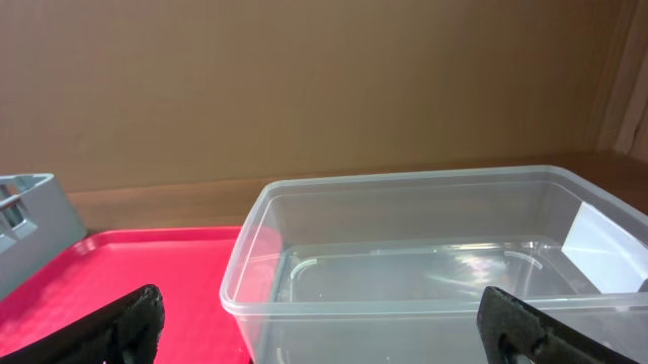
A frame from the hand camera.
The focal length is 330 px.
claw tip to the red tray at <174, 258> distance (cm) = 38
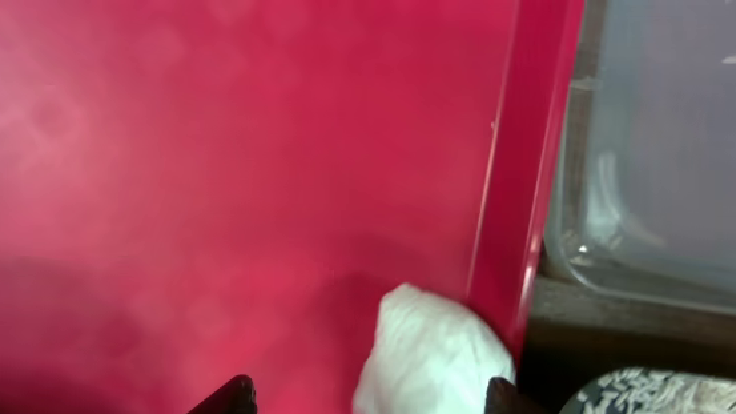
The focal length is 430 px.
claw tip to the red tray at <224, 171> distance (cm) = 8
